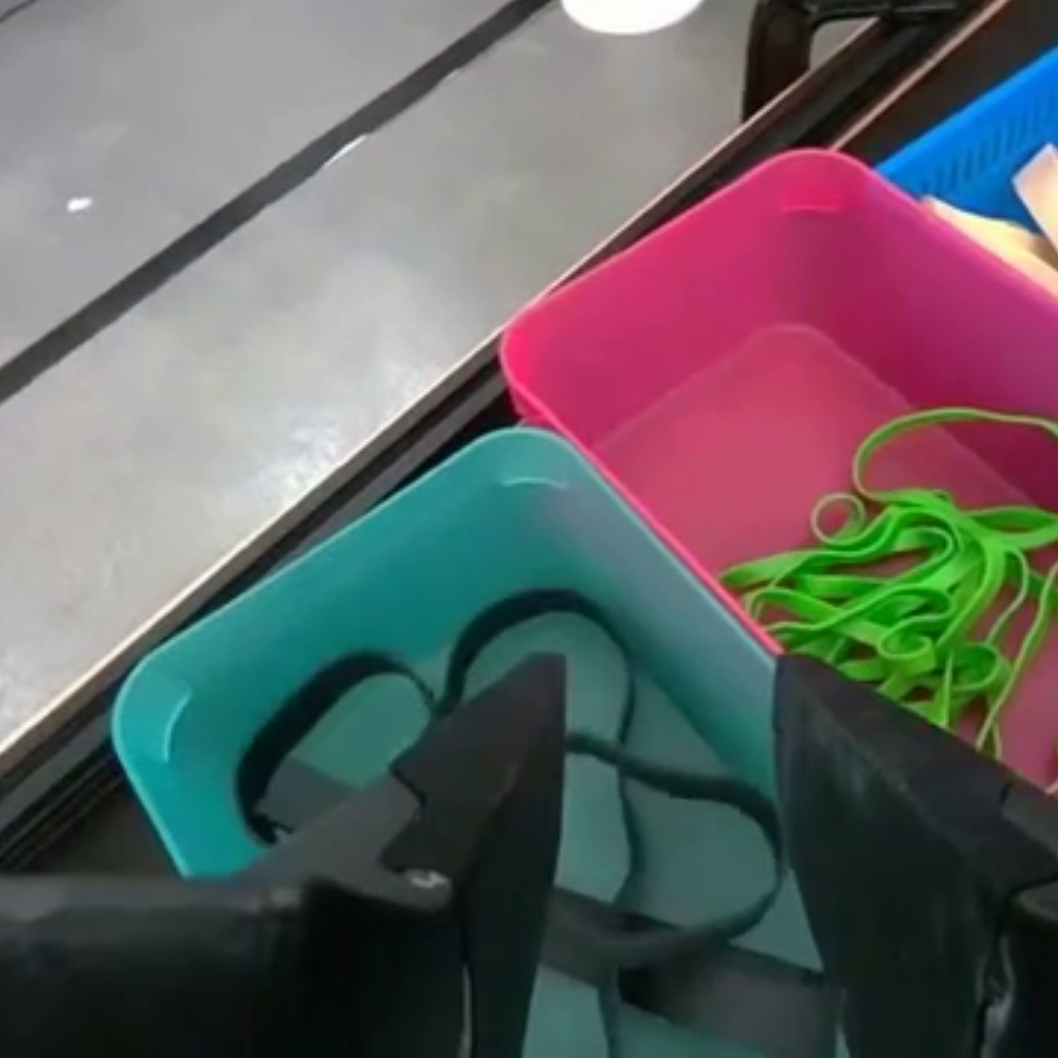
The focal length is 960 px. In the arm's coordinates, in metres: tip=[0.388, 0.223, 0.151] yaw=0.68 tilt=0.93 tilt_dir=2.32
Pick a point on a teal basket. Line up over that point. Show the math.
Teal basket: pixel (266, 691)
Going straight down, the gripper lands at: (688, 931)
Error right in the picture ≈ -0.107 m
Error up in the picture ≈ 0.059 m
Picture right, in the arm's axes = (cos(yaw), sin(yaw)) = (cos(0.68), sin(0.68)) = (0.778, 0.629)
Picture up, in the arm's axes = (-sin(yaw), cos(yaw)) = (-0.629, 0.778)
Move = error right × picture right + error up × picture up = -0.107 × (0.778, 0.629) + 0.059 × (-0.629, 0.778) = (-0.120, -0.021) m
Goal = tip + move = (0.388, 0.223) + (-0.120, -0.021) = (0.268, 0.202) m
Distance to move = √((-0.120)² + (-0.021)²) = 0.122 m
Lined up before the move (within 0.02 m)? 0.122 ≥ 0.02, so no
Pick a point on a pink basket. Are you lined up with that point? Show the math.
Pink basket: pixel (811, 246)
Going straight down, the gripper lands at: (688, 931)
Error right in the picture ≈ 0.053 m
Error up in the picture ≈ 0.200 m
Picture right, in the arm's axes = (cos(yaw), sin(yaw)) = (cos(0.68), sin(0.68)) = (0.778, 0.629)
Picture up, in the arm's axes = (-sin(yaw), cos(yaw)) = (-0.629, 0.778)
Move = error right × picture right + error up × picture up = 0.053 × (0.778, 0.629) + 0.200 × (-0.629, 0.778) = (-0.085, 0.189) m
Goal = tip + move = (0.388, 0.223) + (-0.085, 0.189) = (0.303, 0.412) m
Distance to move = √((-0.085)² + 0.189²) = 0.207 m
Lined up (within 0.02 m)? 0.207 ≥ 0.02, so no
